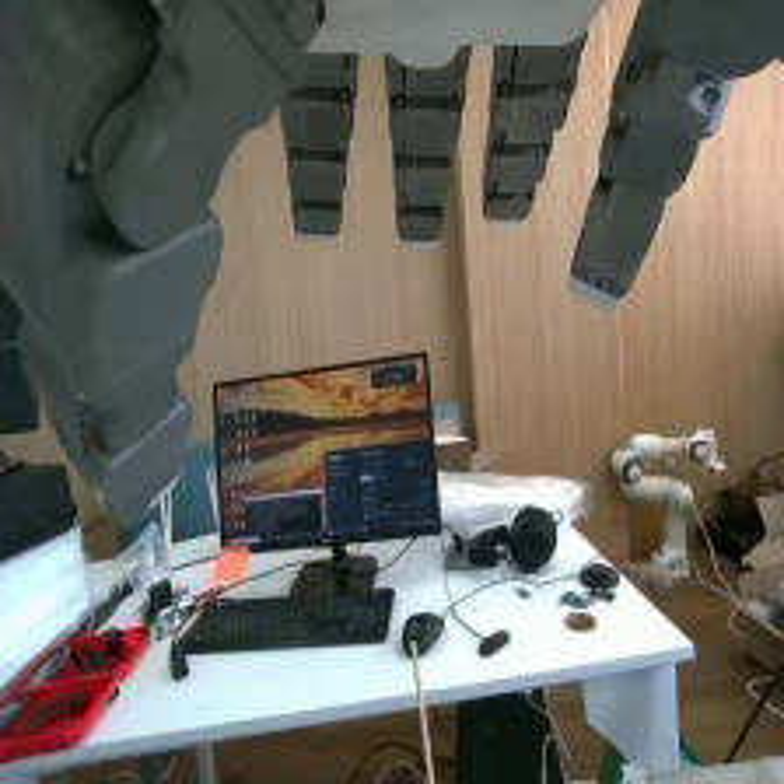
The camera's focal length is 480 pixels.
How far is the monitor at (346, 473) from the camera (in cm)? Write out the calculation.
Physical size ≈ 52.9 cm
Edges: (217, 483), (430, 468)
Size in pixels = √((430 − 217)² + (483 − 468)²) = 214 px
Distance from the camera = focal length × physical size / size in pixels = 480 × 52.9 / 214 = 118.7 cm
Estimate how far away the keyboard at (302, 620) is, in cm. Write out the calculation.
Physical size ≈ 43.6 cm
Edges: (189, 628), (388, 615)
Size in pixels = √((388 − 189)² + (628 − 615)²) = 199 px
Distance from the camera = focal length × physical size / size in pixels = 480 × 43.6 / 199 = 105.2 cm
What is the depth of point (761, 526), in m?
2.652
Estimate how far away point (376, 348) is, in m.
2.949
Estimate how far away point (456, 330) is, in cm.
294.4
